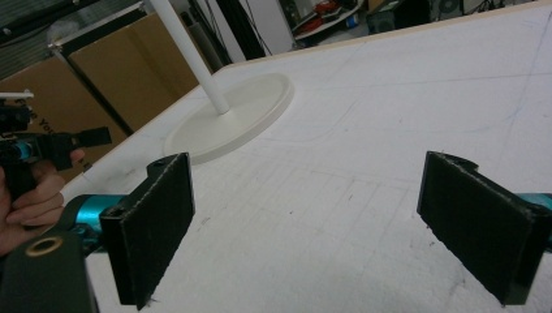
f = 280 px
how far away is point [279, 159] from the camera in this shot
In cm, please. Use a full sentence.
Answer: The estimated depth of point [279, 159] from the camera is 27.0 centimeters.
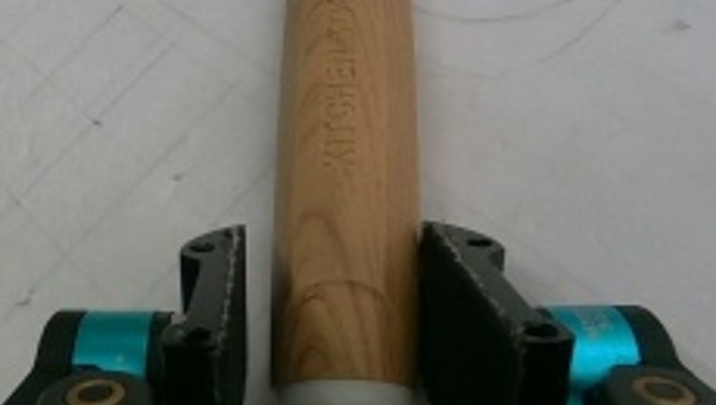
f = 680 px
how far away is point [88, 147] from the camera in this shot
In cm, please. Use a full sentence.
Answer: The estimated depth of point [88, 147] from the camera is 13.6 centimeters.
